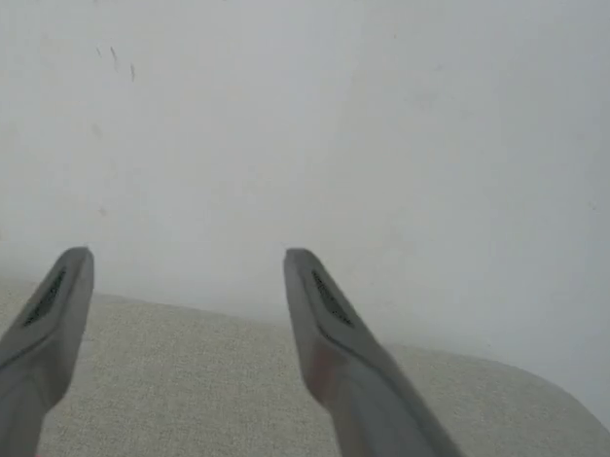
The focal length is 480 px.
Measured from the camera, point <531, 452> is 38.7 centimeters away.
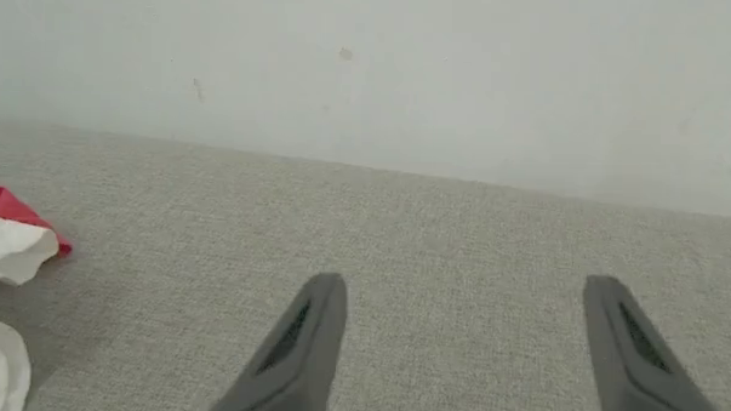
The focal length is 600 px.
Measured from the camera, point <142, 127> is 55.9 centimeters away.
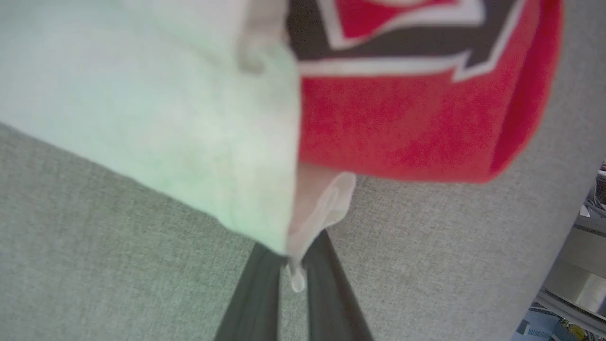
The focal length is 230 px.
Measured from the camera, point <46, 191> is 9.2 centimeters away.
